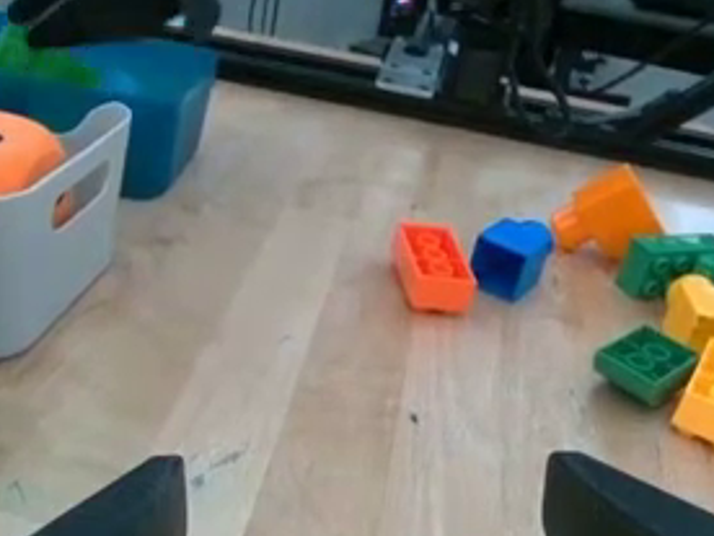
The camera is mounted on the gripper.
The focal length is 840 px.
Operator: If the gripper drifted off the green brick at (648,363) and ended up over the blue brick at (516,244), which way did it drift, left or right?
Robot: Left
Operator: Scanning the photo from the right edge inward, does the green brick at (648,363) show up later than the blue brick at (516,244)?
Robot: No
